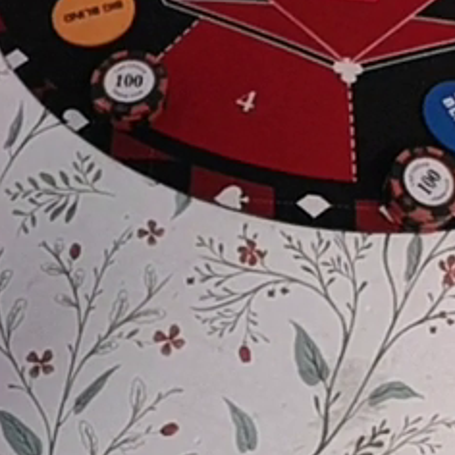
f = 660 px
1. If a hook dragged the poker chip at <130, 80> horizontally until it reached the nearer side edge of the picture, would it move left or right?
left
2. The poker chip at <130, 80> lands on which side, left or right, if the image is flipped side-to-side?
right
